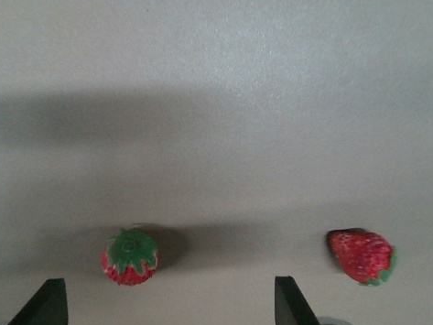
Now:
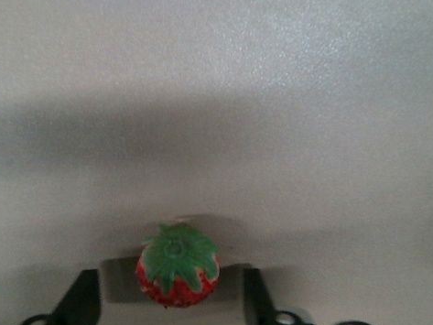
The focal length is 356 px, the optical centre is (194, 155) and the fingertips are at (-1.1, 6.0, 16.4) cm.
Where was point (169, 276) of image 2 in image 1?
[123, 264]
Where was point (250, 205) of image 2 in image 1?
[185, 218]
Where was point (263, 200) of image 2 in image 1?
[193, 217]
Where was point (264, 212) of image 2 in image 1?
[193, 226]
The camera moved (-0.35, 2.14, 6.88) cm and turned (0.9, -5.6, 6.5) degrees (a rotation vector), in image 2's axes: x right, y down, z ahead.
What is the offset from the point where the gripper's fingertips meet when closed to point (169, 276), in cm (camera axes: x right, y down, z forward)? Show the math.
Same point in image 1: (123, 264)
Lens distortion: small
Without the rotation = (123, 264) rotated by (-0.9, 5.6, -6.5) degrees = (171, 274)
Shift in x = 171 − 169 = 2 px, too small to triangulate
Estimated depth ≈ 13.1 cm
Right of the camera = (x − centre x) × depth / focal length = (169 − 194) × 13.1 / 356 = -0.9 cm
Down from the camera = (y − centre y) × depth / focal length = (276 − 155) × 13.1 / 356 = 4.5 cm
Offset = (right, down, depth) − fingertips = (-0.9, 4.5, 13.1) − (-1.1, 6.0, 16.4) = (0.2, -1.5, -3.3) cm
Would the fingertips close on that exact spot? no
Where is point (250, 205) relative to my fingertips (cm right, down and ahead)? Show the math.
Same point in image 1: (185, 218)
Lens distortion: small
Without the rotation = (185, 218) rotated by (-0.9, 5.6, -6.5) degrees = (227, 223)
Shift in x = 227 − 250 = -23 px
Pixels from centre = 227 − 194 = 33 px
Depth = (focal length × move right − pixels from centre × move ahead) / shift = (356 × (-0.35) − 33 × 6.88) / (-23) = (-124.6 − 227.04) / (-23) = -351.64 / (-23) = 15.3 cm
Right of the camera = (x − centre x) × depth / focal length = (250 − 194) × 15.3 / 356 = 2.4 cm
Down from the camera = (y − centre y) × depth / focal length = (205 − 155) × 15.3 / 356 = 2.1 cm
Offset = (right, down, depth) − fingertips = (2.4, 2.1, 15.3) − (-1.1, 6.0, 16.4) = (3.5, -3.9, -1.1) cm
Would the fingertips close on that exact spot? no
